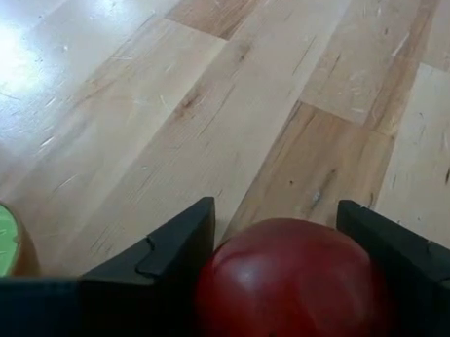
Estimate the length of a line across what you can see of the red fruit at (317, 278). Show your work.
Physical size ~ 4.2 cm
Edges: (200, 278), (382, 278)
Apparent size = 382 - 200 = 182 px
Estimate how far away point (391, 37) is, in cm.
15.8
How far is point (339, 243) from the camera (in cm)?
7.5
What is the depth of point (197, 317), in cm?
7.2
